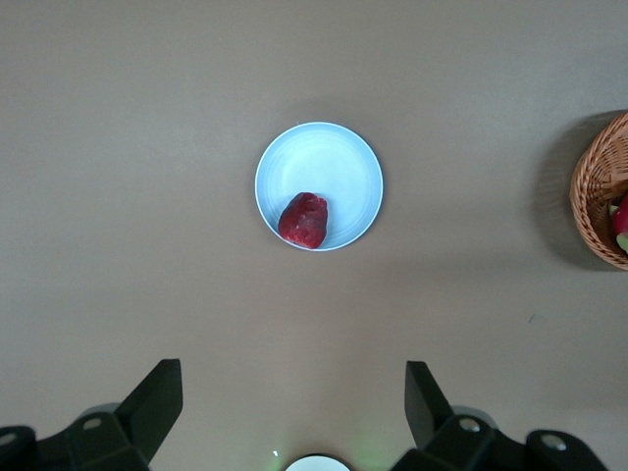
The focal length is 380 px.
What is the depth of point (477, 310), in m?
0.640
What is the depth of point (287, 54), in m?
0.581
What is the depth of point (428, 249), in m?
0.625
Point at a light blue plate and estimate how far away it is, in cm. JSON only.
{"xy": [324, 159], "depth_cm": 60.3}
